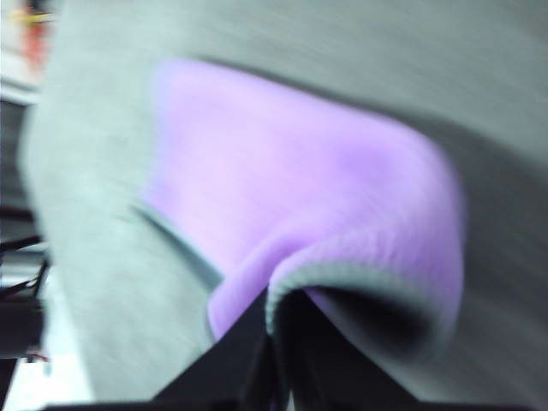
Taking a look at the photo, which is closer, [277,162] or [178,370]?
[277,162]

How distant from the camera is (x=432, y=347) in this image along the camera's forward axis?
0.411 feet

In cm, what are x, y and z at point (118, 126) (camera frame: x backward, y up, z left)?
(-37.2, 7.5, 15.6)

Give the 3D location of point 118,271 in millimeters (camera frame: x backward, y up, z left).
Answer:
(-320, -55, 134)

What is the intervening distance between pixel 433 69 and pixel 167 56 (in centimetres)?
23.8

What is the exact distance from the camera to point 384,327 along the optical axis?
0.435 ft

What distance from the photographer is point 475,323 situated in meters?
0.117

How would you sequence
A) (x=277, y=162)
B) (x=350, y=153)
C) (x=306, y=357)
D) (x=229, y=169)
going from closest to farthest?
(x=306, y=357), (x=350, y=153), (x=277, y=162), (x=229, y=169)

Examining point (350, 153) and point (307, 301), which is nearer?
point (307, 301)

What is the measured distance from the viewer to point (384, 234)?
137 millimetres

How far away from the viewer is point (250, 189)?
20.0 centimetres

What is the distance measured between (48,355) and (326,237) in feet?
1.381

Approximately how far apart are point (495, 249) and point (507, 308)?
0.056ft

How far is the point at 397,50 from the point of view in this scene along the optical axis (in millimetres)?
152

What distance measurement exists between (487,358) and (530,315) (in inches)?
0.70

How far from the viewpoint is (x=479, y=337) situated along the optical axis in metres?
0.115

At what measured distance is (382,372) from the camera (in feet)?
0.246

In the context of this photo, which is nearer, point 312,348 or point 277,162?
point 312,348

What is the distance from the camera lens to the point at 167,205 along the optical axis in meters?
0.256

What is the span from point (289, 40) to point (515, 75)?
0.114 metres

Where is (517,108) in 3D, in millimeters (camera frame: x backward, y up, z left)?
(-117, 29, -71)

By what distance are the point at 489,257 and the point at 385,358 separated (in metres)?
0.049

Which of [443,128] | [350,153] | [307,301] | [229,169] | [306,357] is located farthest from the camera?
[229,169]
